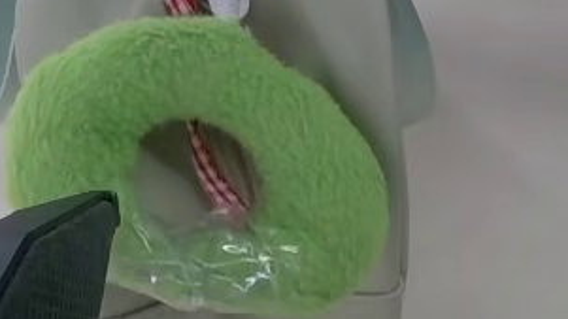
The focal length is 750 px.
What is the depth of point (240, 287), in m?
0.154
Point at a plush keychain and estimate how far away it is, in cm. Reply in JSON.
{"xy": [293, 251], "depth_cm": 15.4}
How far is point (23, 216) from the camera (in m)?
0.086
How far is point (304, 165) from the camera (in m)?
0.153
